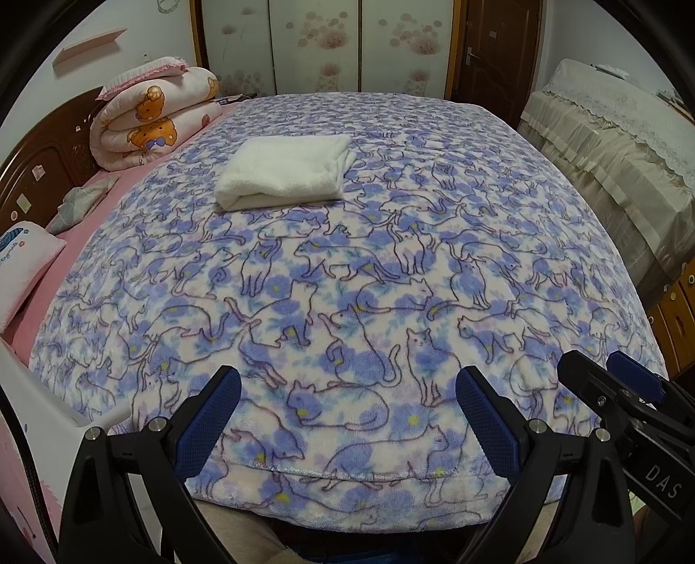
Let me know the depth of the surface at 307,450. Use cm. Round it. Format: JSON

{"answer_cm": 25}

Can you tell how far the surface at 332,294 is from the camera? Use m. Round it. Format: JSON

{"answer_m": 0.37}

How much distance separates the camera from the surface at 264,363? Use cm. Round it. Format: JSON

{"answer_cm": 31}

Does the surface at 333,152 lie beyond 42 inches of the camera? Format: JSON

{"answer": false}

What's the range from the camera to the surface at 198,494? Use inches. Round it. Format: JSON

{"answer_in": 8}

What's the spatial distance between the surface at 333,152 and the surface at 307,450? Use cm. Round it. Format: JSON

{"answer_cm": 55}

